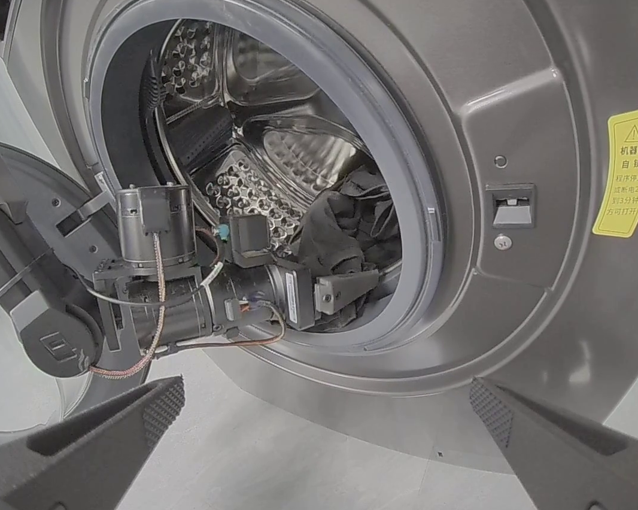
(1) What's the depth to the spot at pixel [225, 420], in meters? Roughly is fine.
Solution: 0.62 m
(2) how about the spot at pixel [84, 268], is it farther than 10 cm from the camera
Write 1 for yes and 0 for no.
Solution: 1
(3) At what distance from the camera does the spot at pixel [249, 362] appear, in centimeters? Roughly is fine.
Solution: 45 cm
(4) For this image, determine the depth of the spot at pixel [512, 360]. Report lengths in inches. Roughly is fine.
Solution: 7 in
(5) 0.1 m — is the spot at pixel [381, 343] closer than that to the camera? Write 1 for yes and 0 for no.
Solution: 0
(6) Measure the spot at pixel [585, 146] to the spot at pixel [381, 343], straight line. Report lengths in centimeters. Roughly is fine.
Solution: 20 cm
